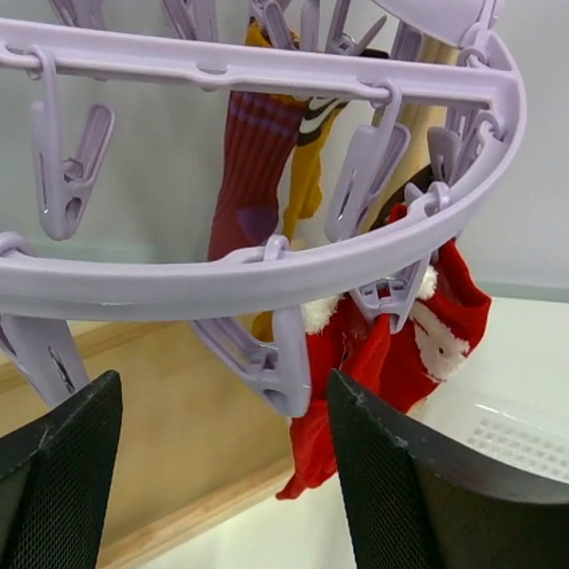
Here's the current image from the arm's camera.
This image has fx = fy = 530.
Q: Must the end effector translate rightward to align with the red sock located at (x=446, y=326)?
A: Yes.
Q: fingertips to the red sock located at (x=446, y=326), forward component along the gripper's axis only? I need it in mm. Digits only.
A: 68
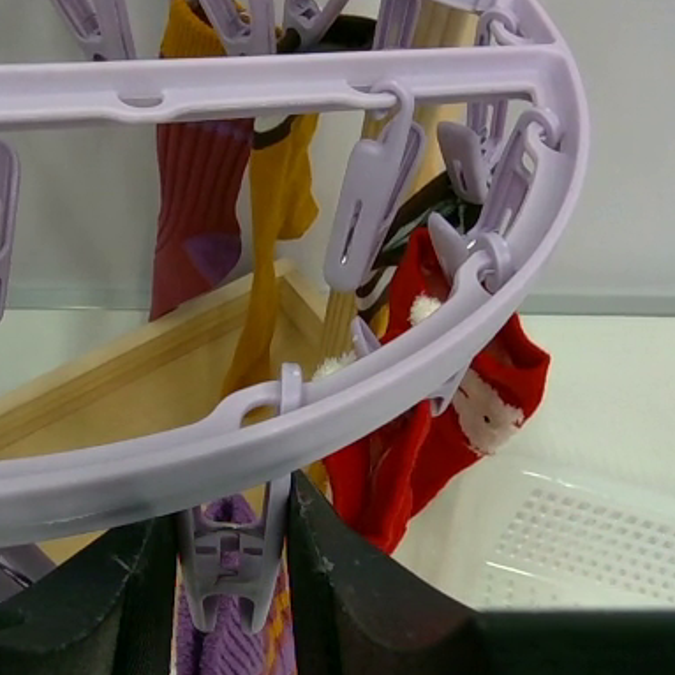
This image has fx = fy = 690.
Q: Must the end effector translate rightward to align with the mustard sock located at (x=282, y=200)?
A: Yes.
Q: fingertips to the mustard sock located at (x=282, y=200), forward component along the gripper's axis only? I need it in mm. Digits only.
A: 269
